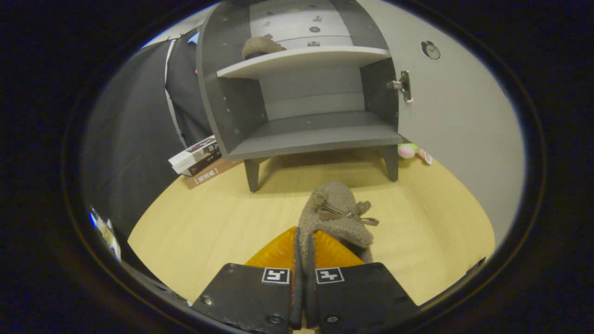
depth check: the shiny metal hinge vs the spot at pixel column 290, row 263, which is farther
If it isn't there, say "null".

The shiny metal hinge.

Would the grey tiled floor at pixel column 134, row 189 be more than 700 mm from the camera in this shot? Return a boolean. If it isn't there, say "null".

null

